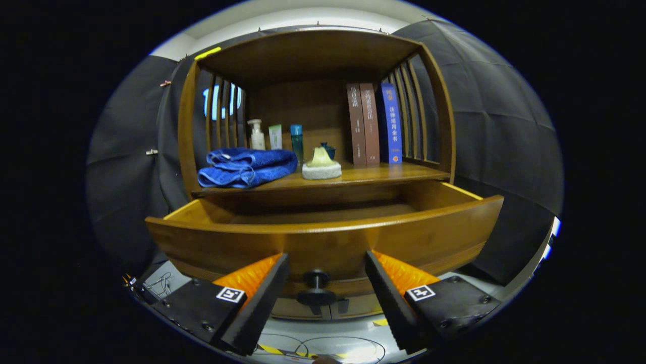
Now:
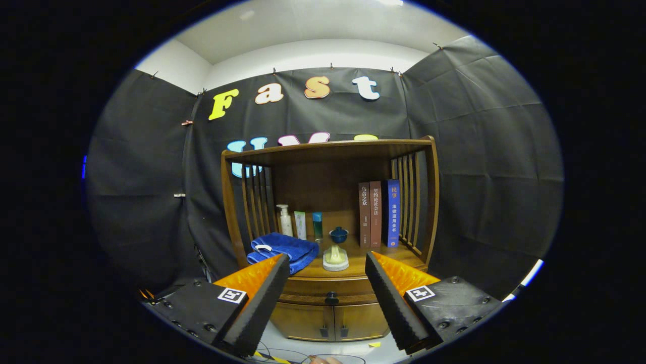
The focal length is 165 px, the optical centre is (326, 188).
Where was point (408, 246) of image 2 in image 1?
[415, 162]
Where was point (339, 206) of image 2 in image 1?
[324, 123]
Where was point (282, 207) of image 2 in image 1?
[254, 122]
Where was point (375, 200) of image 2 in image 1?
[367, 102]
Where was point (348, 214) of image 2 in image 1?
[336, 132]
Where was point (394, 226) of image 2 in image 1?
[395, 135]
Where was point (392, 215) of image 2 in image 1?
[391, 120]
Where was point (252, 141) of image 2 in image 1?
hidden
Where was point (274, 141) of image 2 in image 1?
hidden
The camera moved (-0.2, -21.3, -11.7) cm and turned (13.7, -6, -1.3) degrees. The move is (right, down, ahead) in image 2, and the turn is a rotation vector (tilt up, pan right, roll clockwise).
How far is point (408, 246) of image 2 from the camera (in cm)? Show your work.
Match in image 1: (415, 162)
Lens distortion: too large to triangulate
Depth ≈ 49.0 cm
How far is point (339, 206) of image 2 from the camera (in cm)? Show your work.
Match in image 1: (324, 123)
Lens distortion: too large to triangulate
Depth ≈ 71.4 cm
